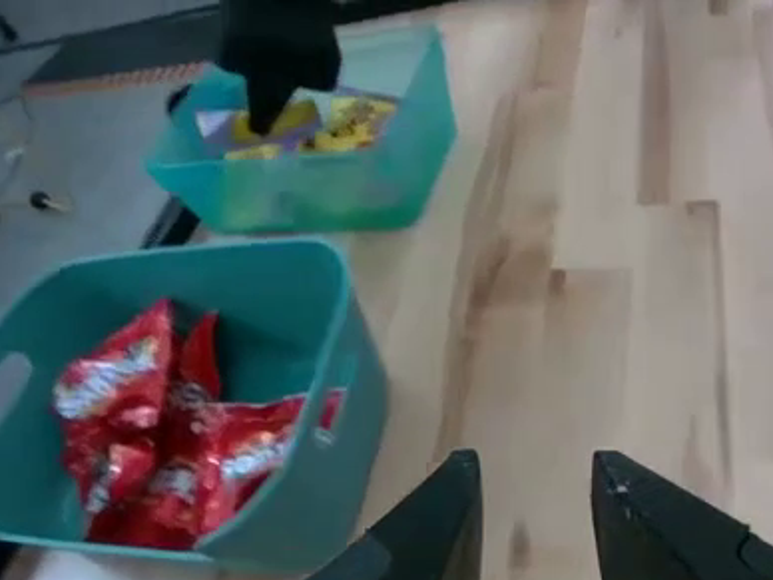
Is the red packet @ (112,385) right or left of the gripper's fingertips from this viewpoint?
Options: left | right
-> left
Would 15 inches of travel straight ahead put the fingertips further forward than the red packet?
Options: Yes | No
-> Yes
